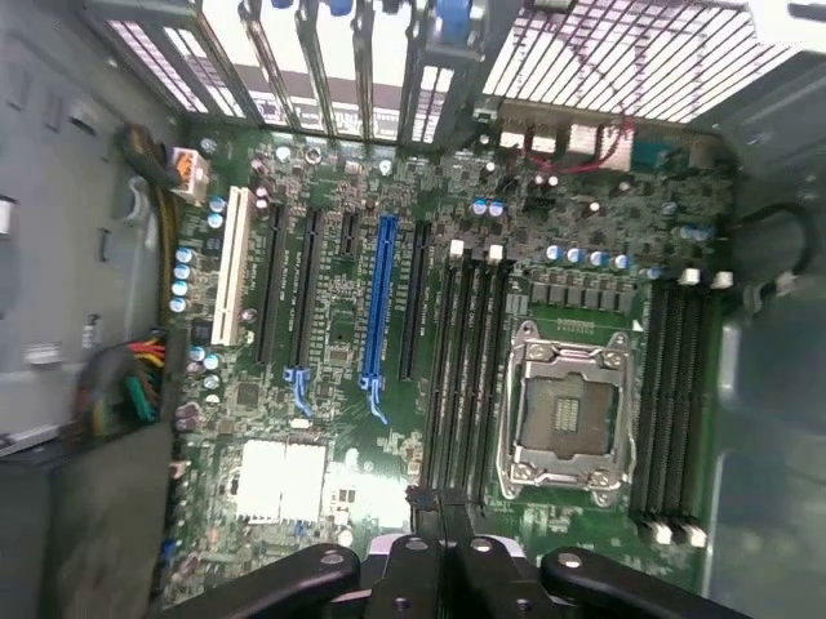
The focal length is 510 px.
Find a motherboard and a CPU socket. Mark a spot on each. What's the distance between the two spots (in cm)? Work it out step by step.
Motherboard: pixel (474, 321), depth: about 29.2 cm
CPU socket: pixel (565, 437), depth: about 29.4 cm
Offset across the image: about 8.6 cm
Depth offset = 29.4 - 29.2 = 0.2 cm
Total distance = sqrt(offset across the image^2 + depth offset^2) = sqrt(8.6^2 + 0.2^2) = 8.6 cm
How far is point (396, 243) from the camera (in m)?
0.291
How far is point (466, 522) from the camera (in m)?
0.115
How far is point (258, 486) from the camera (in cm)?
28.0
